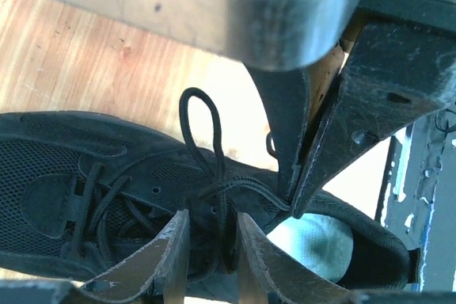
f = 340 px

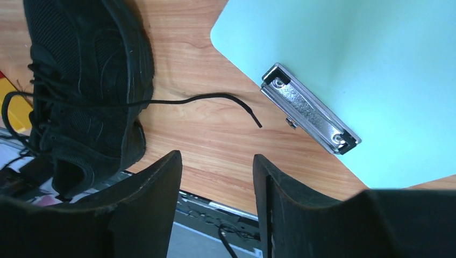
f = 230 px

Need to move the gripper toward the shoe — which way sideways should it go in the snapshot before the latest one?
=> left
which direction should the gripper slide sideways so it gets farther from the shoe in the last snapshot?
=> right
